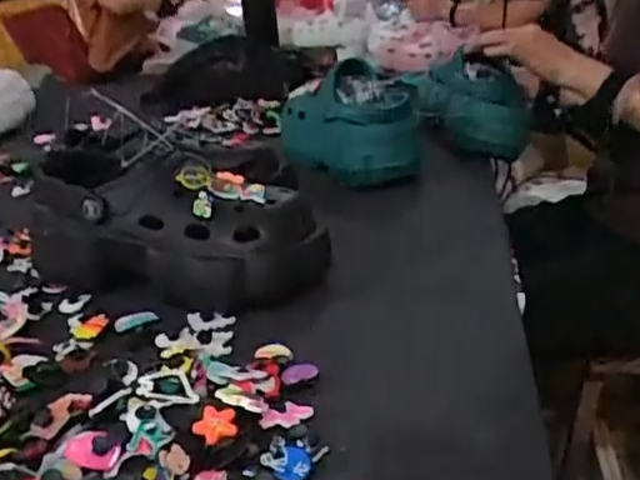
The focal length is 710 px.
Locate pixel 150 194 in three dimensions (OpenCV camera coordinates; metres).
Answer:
(-0.133, -0.036, 0.569)

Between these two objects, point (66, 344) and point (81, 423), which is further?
point (66, 344)

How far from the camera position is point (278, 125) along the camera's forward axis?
1.154m

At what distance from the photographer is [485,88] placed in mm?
938

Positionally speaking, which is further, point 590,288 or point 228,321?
point 590,288

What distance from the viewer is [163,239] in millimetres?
560

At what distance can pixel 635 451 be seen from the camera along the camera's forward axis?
1289 mm

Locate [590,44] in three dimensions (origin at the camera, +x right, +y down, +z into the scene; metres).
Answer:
(0.730, -0.528, 1.895)

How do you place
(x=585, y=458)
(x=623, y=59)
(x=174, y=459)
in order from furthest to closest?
(x=585, y=458)
(x=623, y=59)
(x=174, y=459)

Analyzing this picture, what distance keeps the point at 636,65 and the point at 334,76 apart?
0.402 meters

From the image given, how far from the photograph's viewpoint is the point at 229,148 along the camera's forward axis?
0.743 metres

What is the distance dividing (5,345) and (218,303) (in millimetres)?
156

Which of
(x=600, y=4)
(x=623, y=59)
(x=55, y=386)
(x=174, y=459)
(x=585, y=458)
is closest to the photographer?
(x=174, y=459)

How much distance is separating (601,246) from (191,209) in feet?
2.001

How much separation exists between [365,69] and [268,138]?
0.260 metres

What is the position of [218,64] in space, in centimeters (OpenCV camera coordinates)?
(-22.2, -38.4, 157.4)

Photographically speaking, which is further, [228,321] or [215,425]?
[228,321]

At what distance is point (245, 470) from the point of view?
38.0 centimetres

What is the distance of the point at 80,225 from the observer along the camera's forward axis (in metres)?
0.577

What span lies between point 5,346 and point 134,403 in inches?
5.80

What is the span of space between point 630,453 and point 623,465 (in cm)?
2.9

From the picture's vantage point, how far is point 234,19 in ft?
9.137

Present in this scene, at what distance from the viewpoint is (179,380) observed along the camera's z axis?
0.442 metres
